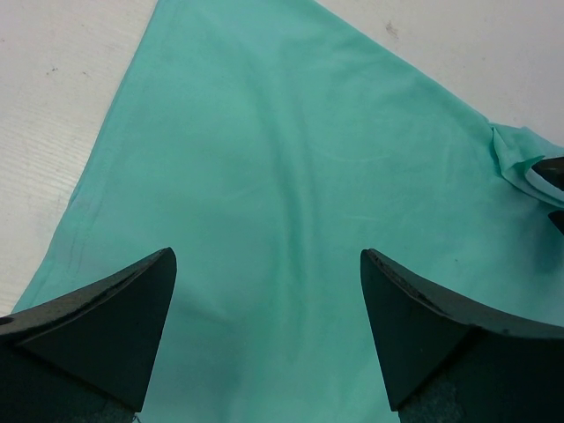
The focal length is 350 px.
When pixel (410, 235) and pixel (178, 375) are compared by distance to the camera, the closer is pixel (178, 375).
In camera coordinates, pixel (356, 61) has a depth of thirty-five centimetres.
Depth-wise, of pixel (356, 150) and pixel (211, 15), the nearer is pixel (211, 15).
Pixel (469, 264) is at a depth of thirty-eight centimetres.
From where the picture was taken, pixel (156, 40) is about twenty-seven centimetres away.
